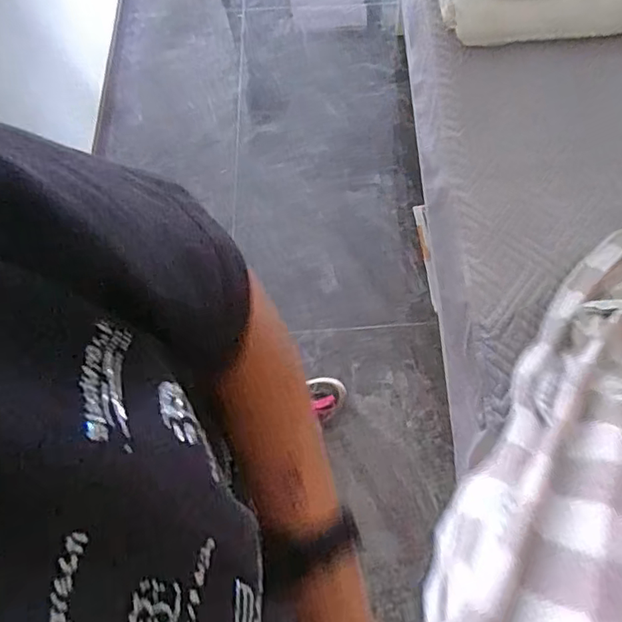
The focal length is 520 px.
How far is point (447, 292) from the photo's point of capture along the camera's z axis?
42.03 inches

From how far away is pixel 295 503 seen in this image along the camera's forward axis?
34.3cm

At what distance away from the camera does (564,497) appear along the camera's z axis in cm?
57.0

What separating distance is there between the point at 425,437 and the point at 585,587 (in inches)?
34.77

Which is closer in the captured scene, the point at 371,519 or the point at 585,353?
the point at 585,353

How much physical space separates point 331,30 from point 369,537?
1.64m

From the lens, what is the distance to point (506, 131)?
0.96 metres

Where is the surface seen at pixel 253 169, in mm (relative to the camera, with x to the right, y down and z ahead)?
(-182, -455, 1635)

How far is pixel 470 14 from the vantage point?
0.94 meters

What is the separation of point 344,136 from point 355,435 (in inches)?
35.75

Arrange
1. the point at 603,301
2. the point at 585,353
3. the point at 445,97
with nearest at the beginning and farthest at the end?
the point at 585,353, the point at 603,301, the point at 445,97

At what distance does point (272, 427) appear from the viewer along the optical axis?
34.6 cm

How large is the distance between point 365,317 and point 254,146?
0.69m

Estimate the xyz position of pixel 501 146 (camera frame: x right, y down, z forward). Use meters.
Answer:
(0.371, -0.321, 0.949)

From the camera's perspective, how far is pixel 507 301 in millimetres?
881

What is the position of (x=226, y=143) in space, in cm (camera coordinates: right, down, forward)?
(-27.9, -55.7, 168.9)

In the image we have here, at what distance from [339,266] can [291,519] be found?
3.955 ft

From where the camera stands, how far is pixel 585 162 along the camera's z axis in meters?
0.91

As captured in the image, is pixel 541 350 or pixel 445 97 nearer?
pixel 541 350

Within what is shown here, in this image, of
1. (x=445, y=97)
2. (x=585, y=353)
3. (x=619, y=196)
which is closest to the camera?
(x=585, y=353)

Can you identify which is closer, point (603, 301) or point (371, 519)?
point (603, 301)

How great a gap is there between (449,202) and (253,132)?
92.3 cm

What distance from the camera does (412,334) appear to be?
144.2 centimetres
